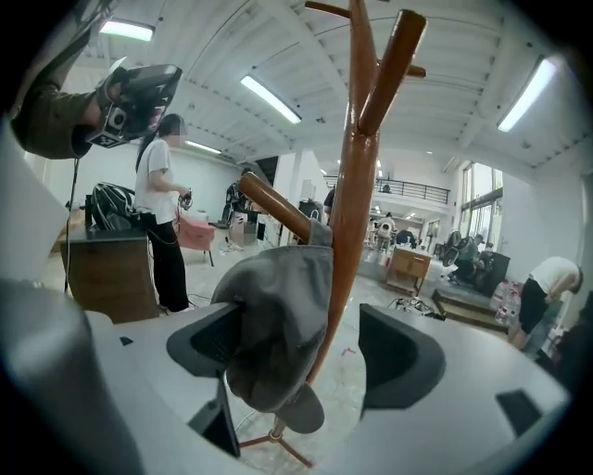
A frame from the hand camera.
1. Depth order question: does the spot at pixel [220, 150] come after the spot at pixel [384, 280] going away from the camera?
yep
2. Find the depth of the spot at pixel [403, 300]. Answer in metres. Digits only.
1.62
3. How far is the spot at pixel [238, 241] from me, looking through this camera? Answer in metres. Digits only.
3.18
4. Looking at this photo, what's the depth of the spot at pixel [211, 142]? Answer in metres. Digits only.
3.46
5. Estimate the distance from the camera to the spot at pixel [280, 148]. Answer in metres. Digits only.
3.63
6. I'd like the distance from the camera to the spot at pixel [198, 166]. Answer in metres. Digits only.
4.15
